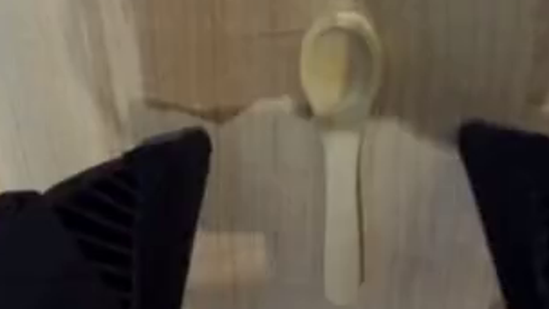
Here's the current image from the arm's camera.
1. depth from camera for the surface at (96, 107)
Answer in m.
0.227
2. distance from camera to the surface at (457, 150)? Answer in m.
0.207
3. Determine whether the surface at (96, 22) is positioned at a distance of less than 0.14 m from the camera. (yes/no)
No.
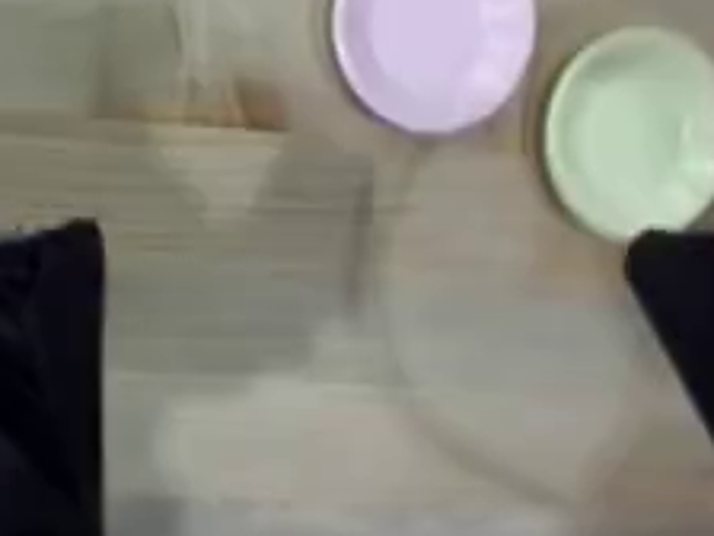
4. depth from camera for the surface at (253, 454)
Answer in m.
0.442
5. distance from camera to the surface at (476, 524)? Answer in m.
0.480
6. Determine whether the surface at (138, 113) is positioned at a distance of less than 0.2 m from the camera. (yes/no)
No.
